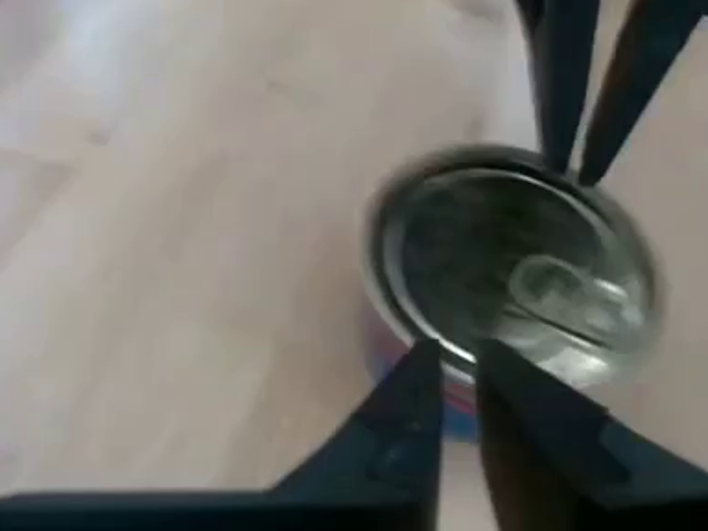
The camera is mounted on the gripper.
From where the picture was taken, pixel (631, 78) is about 5.1 inches away.
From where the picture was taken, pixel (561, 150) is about 5.3 inches away.
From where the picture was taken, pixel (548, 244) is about 6.1 inches away.
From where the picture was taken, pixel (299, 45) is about 11.0 inches away.
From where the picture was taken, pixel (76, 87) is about 9.8 inches away.
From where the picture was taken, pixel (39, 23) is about 10.7 inches away.
